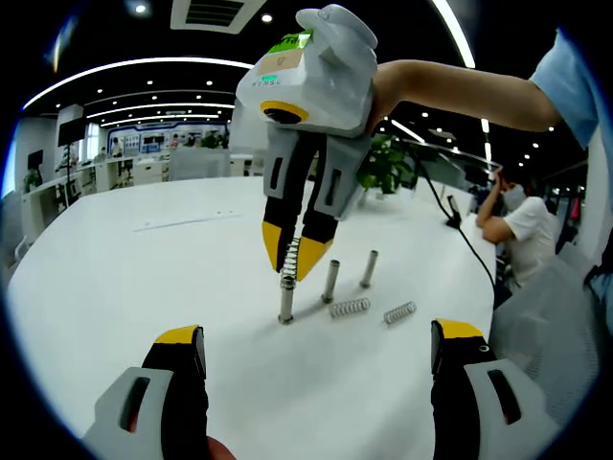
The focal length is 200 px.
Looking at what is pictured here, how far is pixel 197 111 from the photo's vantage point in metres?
4.64

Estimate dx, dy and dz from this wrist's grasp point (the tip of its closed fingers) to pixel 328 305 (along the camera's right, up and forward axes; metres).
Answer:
(0.013, -0.036, 0.136)

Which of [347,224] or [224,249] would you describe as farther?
[347,224]

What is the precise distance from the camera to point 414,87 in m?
0.14

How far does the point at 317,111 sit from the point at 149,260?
1.113 ft

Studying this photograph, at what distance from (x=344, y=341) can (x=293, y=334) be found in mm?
56

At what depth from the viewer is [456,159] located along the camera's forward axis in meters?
4.56

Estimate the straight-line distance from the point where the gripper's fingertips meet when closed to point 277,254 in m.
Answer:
0.08

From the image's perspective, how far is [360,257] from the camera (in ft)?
1.27

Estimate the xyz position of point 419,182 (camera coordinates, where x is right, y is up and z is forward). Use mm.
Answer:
(778, 370, 1352)

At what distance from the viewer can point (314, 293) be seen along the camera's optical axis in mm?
270

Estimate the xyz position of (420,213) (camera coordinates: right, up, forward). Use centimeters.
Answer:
(50.8, 9.0, 88.2)

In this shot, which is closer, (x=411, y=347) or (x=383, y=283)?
(x=411, y=347)

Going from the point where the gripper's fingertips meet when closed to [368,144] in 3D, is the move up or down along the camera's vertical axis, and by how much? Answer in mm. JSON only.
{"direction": "up", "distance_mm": 120}

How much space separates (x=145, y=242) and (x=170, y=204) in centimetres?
26.3

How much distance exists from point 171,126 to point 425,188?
260.98 inches

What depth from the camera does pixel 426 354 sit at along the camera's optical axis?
17.9cm

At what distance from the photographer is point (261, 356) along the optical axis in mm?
165

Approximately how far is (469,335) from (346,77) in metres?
0.15

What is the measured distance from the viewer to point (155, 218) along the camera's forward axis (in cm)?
39.9

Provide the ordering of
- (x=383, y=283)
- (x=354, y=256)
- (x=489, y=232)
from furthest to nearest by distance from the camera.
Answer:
(x=489, y=232) → (x=354, y=256) → (x=383, y=283)

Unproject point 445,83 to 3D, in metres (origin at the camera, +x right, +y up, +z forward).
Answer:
(0.125, 0.141, 0.124)

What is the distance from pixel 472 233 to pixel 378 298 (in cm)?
77.7

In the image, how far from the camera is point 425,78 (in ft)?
0.42

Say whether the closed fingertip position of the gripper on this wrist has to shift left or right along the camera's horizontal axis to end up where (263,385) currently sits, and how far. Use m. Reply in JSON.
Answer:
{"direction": "left", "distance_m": 0.048}

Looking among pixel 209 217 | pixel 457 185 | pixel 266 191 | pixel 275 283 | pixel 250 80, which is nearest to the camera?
pixel 250 80
